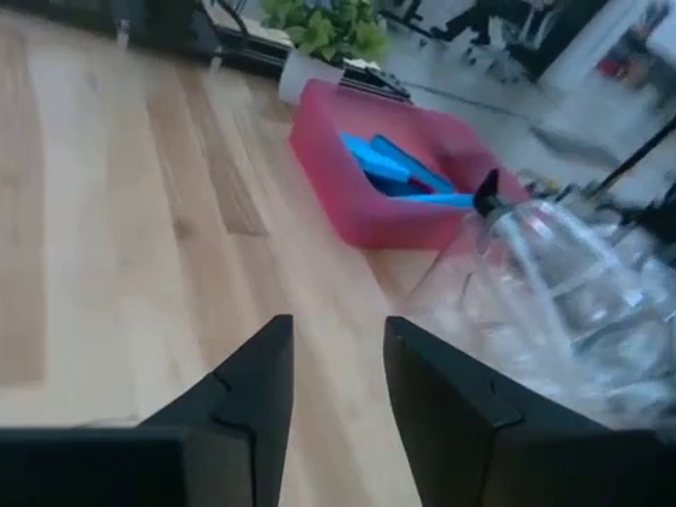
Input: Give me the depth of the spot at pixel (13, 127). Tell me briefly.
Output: From the lens, the spot at pixel (13, 127) is about 0.347 meters away.
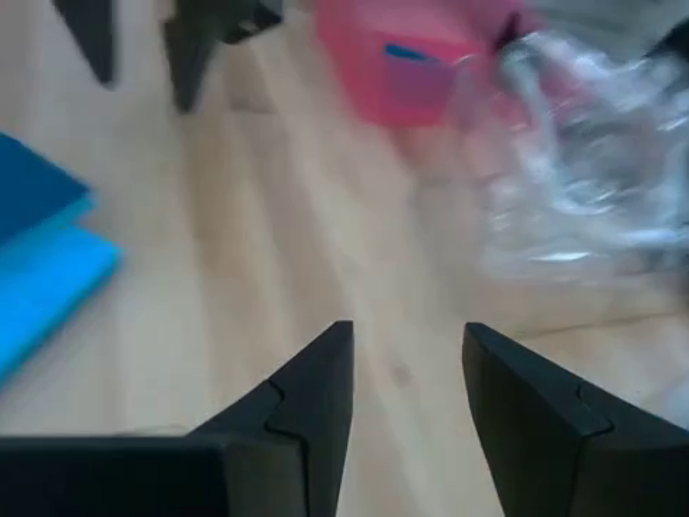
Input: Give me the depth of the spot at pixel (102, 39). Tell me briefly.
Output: From the lens, the spot at pixel (102, 39) is about 0.263 meters away.
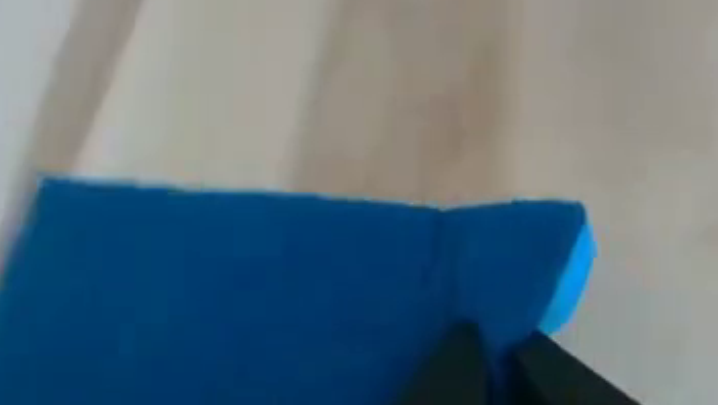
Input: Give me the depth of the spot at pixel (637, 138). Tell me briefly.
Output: From the lens, the spot at pixel (637, 138) is about 0.182 meters away.
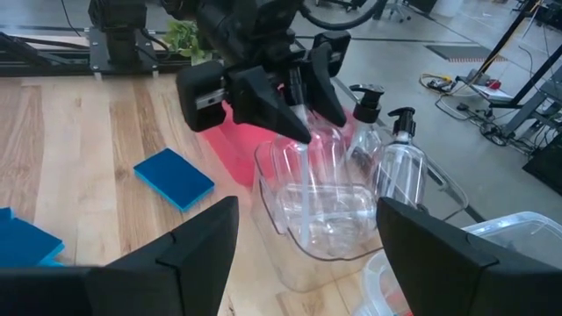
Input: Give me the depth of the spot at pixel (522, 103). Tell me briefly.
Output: From the lens, the spot at pixel (522, 103) is about 3.000 meters away.
